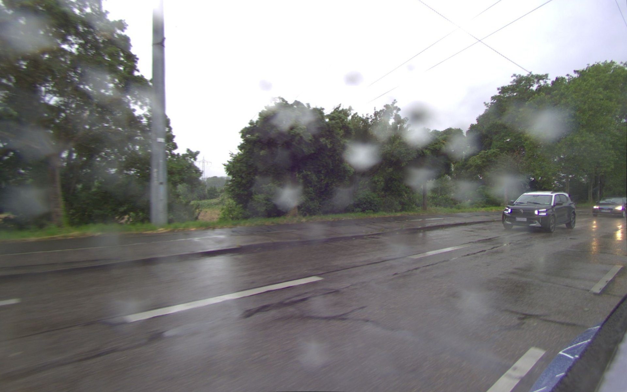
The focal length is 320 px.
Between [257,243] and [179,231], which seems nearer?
[257,243]

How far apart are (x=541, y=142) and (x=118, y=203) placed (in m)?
36.3

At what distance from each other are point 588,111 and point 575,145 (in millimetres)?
2961

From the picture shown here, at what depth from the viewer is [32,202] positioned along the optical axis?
453 inches

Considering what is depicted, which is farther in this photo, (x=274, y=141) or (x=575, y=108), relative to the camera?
(x=575, y=108)

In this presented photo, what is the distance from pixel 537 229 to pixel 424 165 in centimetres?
716

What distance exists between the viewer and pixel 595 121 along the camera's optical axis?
98.6 feet

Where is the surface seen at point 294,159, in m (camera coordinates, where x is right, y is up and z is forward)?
(-0.67, 1.43, 14.82)

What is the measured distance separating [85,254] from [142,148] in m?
6.69

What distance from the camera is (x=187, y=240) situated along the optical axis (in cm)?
874

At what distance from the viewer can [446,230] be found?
13136mm

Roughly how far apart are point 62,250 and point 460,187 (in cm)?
5594

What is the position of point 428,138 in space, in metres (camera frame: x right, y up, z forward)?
(6.72, 2.94, 18.32)

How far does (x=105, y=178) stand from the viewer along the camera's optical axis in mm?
15256

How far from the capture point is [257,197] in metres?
17.9

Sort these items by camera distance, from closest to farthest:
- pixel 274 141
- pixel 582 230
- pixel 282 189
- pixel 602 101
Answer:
pixel 274 141 → pixel 582 230 → pixel 282 189 → pixel 602 101

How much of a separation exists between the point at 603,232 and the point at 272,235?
12882 millimetres

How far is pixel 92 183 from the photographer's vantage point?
1463 cm

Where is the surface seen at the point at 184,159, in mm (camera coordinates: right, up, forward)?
(-5647, 1435, 14633)

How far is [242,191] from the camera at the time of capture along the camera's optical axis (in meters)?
19.0

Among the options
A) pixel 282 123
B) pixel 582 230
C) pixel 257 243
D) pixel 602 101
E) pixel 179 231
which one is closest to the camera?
pixel 257 243

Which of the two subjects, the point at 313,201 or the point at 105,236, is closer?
the point at 105,236

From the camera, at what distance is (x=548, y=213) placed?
1296cm
